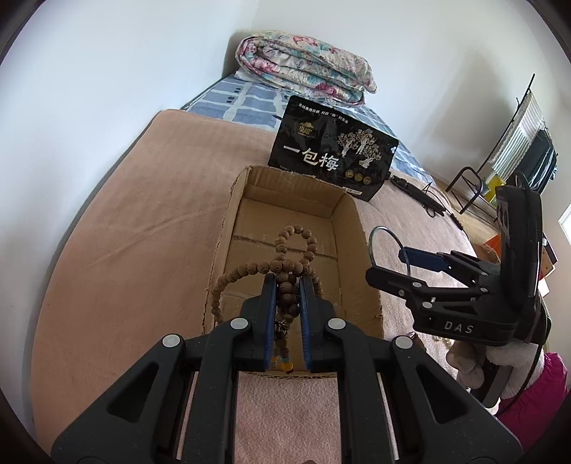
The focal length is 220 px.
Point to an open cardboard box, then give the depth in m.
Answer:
[348, 221], 0.319 m

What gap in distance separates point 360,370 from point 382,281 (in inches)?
4.80

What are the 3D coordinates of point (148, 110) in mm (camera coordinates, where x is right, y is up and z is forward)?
(-309, 256, 373)

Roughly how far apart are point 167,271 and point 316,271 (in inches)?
7.52

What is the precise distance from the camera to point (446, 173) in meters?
1.866

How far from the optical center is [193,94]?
2.061 ft

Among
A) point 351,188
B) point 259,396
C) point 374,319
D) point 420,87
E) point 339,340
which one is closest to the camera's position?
point 339,340

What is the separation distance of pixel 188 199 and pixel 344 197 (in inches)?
9.48

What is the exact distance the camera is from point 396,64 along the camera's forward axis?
117.0 centimetres

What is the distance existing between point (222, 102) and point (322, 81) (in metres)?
0.597

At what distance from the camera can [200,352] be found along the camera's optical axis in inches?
2.54

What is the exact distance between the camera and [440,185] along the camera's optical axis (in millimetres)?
1820

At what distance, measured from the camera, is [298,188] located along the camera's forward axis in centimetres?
33.5

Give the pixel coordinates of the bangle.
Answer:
(375, 234)

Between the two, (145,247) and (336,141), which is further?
(336,141)

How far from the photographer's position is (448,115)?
1.406m

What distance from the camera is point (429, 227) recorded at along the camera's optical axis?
495 millimetres

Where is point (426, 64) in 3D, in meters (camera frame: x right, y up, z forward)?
(1.101, 1.266, 1.108)

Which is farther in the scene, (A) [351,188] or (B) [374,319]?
(A) [351,188]
